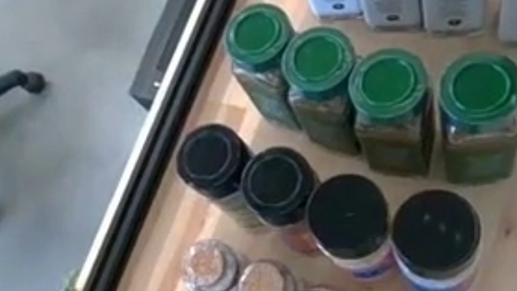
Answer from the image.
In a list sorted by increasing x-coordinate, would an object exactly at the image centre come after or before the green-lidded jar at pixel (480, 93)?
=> before
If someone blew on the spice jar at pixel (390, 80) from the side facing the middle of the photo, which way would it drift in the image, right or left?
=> right
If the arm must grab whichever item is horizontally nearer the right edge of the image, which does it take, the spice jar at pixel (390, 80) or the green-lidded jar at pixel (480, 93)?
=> the green-lidded jar
